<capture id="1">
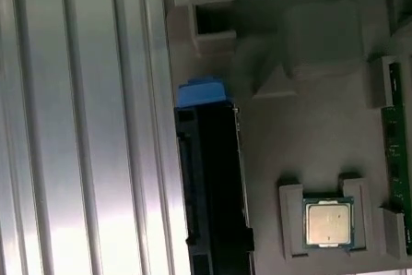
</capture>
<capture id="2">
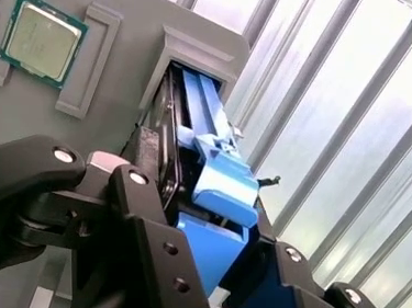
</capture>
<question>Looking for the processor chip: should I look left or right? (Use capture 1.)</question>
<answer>right</answer>
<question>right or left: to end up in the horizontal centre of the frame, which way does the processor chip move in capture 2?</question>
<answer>right</answer>
